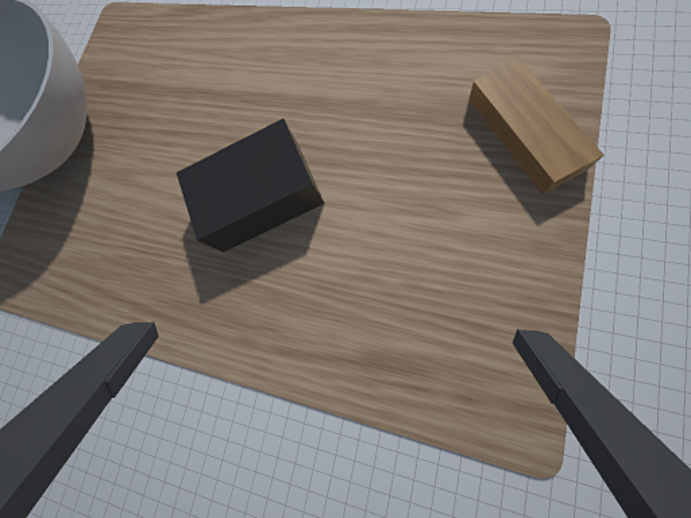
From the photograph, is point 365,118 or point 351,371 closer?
point 351,371

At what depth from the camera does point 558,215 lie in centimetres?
17.8

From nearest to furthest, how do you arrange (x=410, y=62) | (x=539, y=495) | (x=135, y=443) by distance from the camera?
(x=539, y=495)
(x=135, y=443)
(x=410, y=62)

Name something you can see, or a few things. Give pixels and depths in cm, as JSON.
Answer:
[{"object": "bowl", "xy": [20, 87], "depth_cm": 26.1}, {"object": "block", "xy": [249, 188], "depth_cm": 18.3}]

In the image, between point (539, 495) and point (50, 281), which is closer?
point (539, 495)

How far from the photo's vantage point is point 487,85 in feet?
0.607

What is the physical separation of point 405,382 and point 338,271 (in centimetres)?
7.0

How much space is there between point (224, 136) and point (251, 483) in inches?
8.41

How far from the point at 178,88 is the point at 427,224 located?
21.0cm

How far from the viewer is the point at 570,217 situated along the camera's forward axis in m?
0.176

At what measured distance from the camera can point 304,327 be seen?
189mm

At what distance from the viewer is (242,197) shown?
183 millimetres

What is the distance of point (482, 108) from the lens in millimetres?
193

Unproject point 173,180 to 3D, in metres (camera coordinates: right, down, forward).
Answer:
(-0.119, -0.055, 0.228)

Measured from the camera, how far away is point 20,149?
0.638ft

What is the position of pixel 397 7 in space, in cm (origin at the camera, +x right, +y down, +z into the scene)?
(3.6, -17.4, 22.8)

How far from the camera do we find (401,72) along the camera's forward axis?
0.215 metres

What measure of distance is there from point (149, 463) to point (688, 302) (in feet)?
0.967
